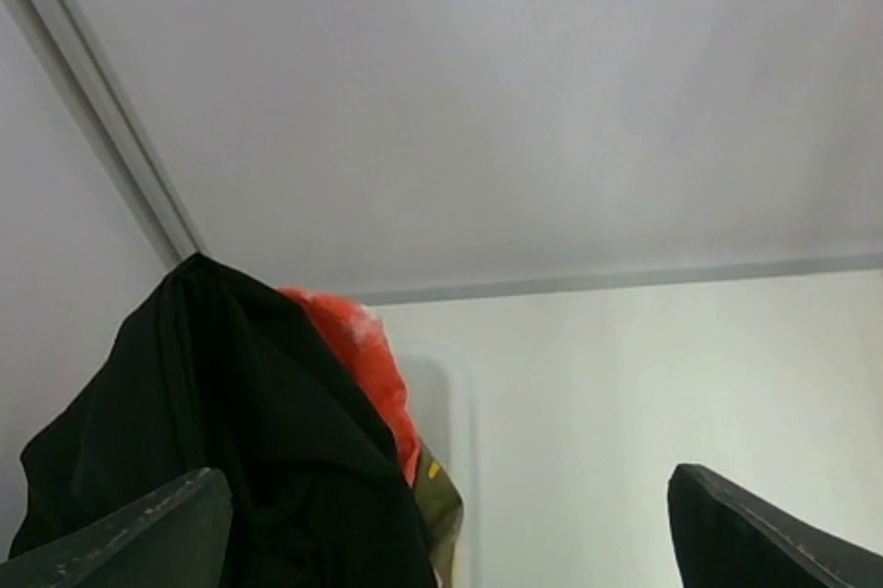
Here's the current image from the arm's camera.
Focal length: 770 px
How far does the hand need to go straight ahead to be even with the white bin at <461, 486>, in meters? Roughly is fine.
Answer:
0.16 m forward.
